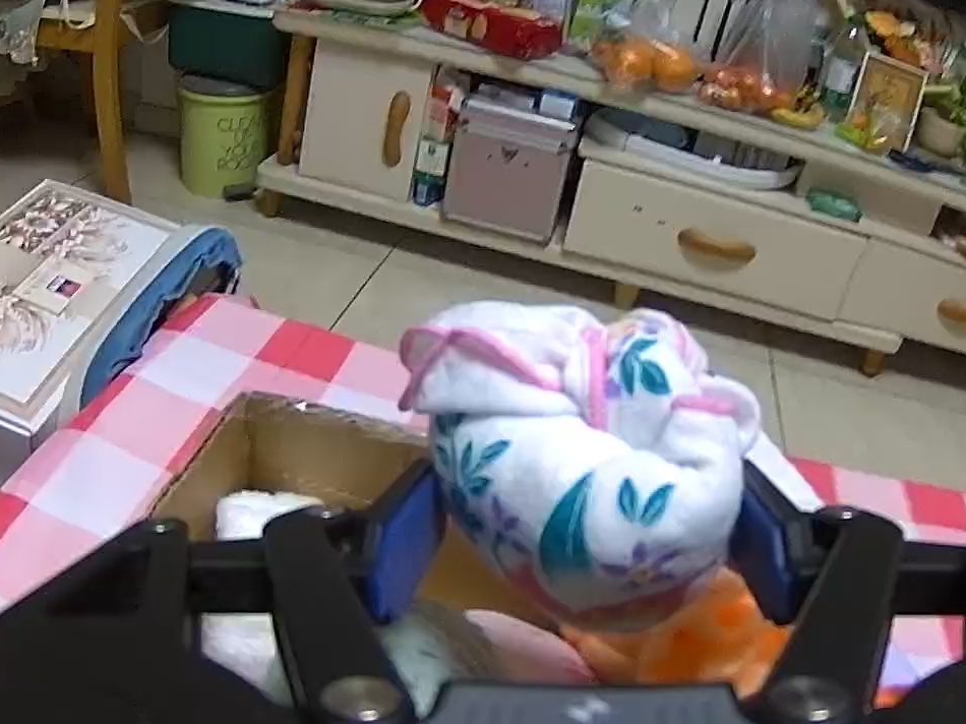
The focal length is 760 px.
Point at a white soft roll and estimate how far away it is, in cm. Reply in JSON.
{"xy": [589, 449], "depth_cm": 12.0}
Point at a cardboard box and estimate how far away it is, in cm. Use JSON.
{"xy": [273, 445], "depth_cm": 26.5}
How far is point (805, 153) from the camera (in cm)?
123.8
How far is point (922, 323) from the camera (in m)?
1.353
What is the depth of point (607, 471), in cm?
11.6
